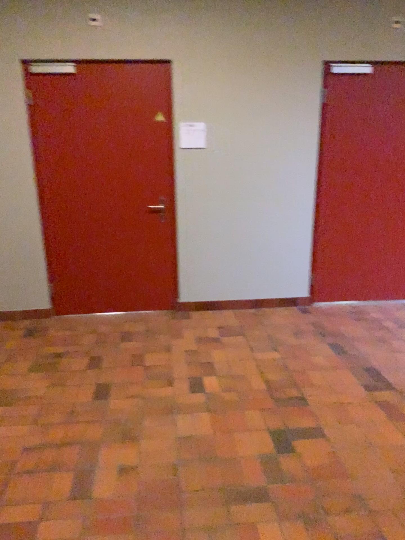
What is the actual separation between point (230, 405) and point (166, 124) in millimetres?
2352

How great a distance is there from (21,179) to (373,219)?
316 cm

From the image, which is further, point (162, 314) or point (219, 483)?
point (162, 314)

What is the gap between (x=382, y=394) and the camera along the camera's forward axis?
285 cm

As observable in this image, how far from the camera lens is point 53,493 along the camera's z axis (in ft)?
6.80

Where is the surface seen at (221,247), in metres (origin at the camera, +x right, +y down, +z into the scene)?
(0.18, -0.16, 4.14)

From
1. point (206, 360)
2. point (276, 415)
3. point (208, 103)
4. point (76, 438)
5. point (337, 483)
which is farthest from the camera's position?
point (208, 103)

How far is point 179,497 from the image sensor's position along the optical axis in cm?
203

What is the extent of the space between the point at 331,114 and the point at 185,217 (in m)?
1.56

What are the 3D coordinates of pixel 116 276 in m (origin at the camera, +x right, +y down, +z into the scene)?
(-0.79, 0.11, 4.15)

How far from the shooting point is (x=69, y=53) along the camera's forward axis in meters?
3.56

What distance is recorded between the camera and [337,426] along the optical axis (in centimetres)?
253

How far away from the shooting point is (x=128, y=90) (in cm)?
371

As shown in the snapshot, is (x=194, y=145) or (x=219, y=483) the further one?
(x=194, y=145)

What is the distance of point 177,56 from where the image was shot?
3646 millimetres

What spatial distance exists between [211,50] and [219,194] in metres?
1.17

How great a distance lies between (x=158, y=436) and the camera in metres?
2.46

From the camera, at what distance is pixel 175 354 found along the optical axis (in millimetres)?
3406

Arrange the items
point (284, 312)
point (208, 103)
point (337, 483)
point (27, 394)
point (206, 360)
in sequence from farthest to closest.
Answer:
point (284, 312)
point (208, 103)
point (206, 360)
point (27, 394)
point (337, 483)

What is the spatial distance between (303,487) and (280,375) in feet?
3.38

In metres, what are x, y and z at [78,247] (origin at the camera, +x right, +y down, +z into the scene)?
(-1.11, -0.15, 4.02)

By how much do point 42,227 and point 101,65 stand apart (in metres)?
1.44
